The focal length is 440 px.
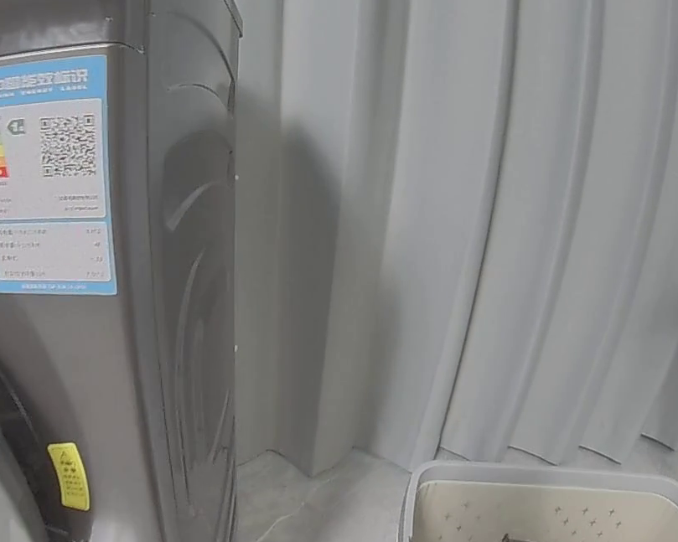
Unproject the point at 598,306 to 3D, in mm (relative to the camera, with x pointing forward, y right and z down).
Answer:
(861, 551, 62)

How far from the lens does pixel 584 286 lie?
2.859ft

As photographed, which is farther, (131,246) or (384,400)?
(384,400)

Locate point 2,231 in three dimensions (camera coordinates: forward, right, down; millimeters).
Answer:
(174, -160, -24)

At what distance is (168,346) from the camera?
0.25 m

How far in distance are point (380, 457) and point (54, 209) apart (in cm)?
92.7

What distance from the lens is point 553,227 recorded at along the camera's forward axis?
0.77 meters

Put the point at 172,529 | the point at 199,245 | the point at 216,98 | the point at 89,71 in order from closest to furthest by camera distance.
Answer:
the point at 89,71 → the point at 172,529 → the point at 199,245 → the point at 216,98

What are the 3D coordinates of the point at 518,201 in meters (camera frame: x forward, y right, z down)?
(0.806, 0.337, -0.135)

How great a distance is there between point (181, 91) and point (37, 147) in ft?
0.38

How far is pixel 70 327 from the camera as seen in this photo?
192 millimetres

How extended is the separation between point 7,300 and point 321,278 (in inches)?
22.90

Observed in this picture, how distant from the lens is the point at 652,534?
44.1 cm

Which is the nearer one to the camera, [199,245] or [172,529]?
[172,529]

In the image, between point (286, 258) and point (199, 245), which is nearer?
point (199, 245)

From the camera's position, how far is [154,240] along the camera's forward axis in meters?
0.22

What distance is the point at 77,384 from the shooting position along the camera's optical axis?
0.660 feet

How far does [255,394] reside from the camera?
83.7cm

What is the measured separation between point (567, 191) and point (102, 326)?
784 millimetres

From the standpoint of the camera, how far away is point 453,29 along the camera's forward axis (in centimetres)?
69.5

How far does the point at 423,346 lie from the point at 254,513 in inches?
18.42

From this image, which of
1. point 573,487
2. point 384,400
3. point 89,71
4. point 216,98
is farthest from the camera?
point 384,400

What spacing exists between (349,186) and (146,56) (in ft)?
1.72
